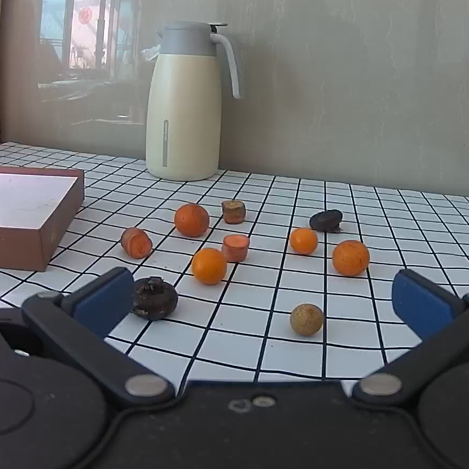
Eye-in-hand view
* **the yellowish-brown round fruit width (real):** 3 cm
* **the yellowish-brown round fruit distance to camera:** 29 cm
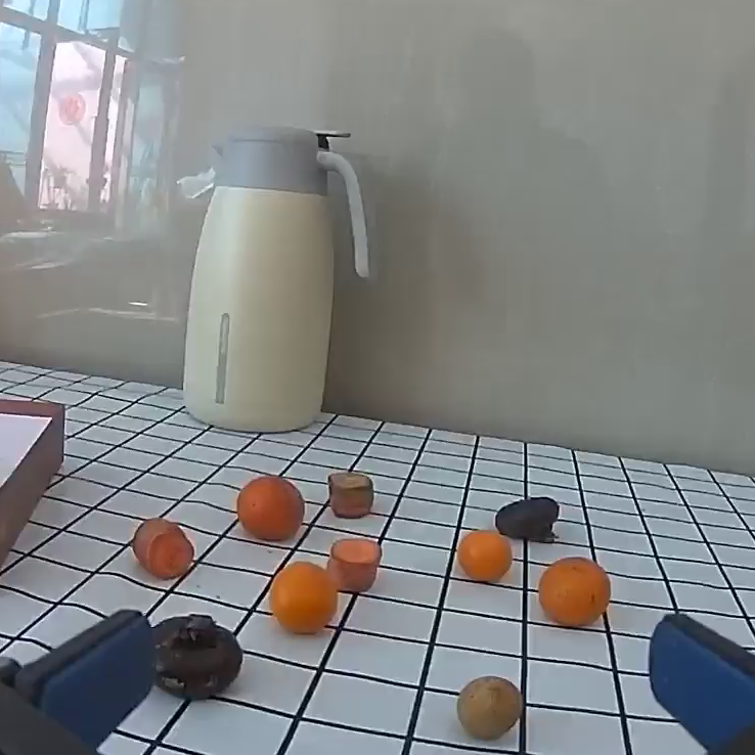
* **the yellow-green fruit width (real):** 3 cm
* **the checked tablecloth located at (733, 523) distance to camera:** 59 cm
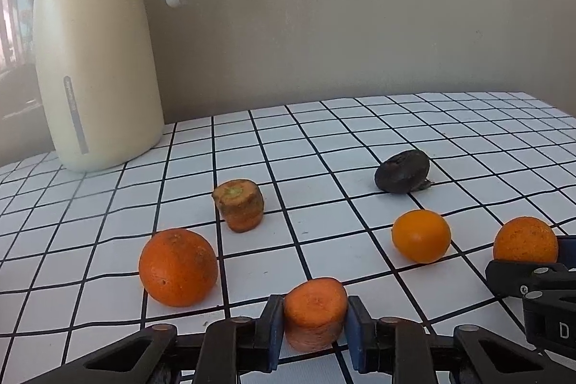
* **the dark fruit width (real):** 3 cm
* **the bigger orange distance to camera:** 16 cm
